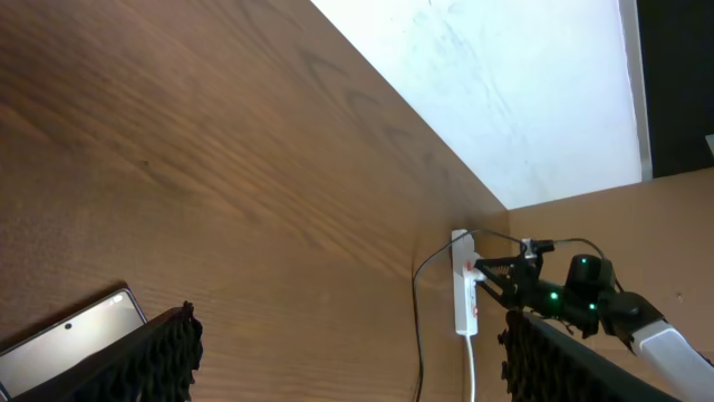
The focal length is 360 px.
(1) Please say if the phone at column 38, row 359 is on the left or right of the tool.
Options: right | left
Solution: left
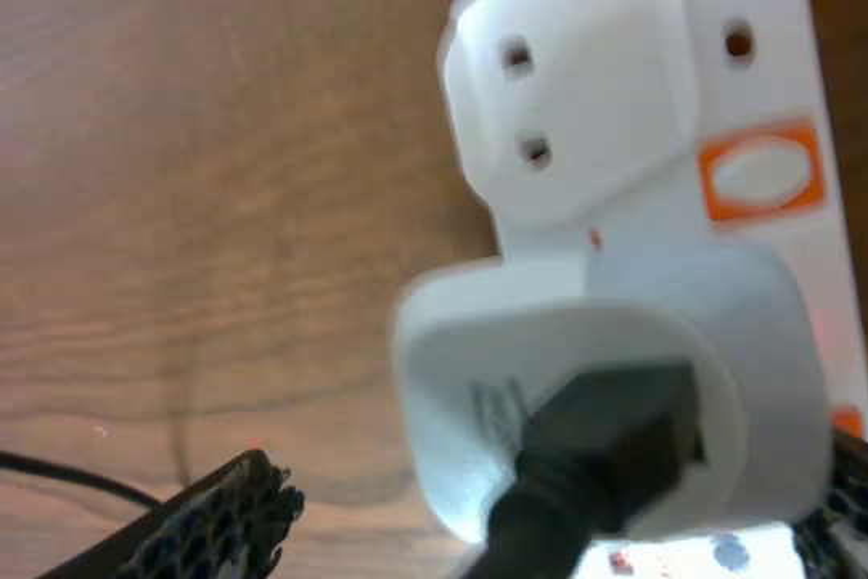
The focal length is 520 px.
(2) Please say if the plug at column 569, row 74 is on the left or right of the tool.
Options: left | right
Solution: right
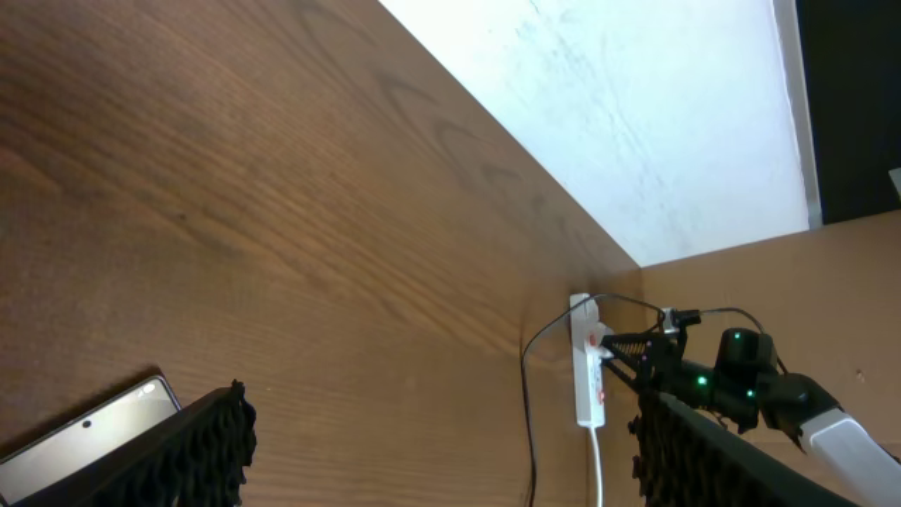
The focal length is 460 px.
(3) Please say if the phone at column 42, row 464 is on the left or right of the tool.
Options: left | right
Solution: left
